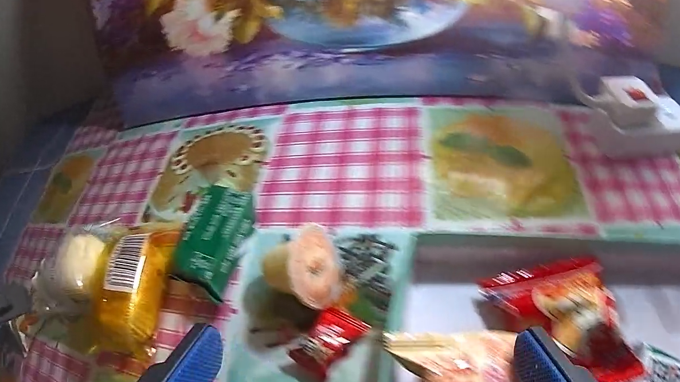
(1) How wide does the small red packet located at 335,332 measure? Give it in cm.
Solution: 2.4 cm
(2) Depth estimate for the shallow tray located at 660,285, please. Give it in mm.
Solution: 174 mm
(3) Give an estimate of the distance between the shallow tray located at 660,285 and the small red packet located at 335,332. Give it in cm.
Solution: 21.8 cm
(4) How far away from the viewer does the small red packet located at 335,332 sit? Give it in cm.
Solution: 18.8 cm
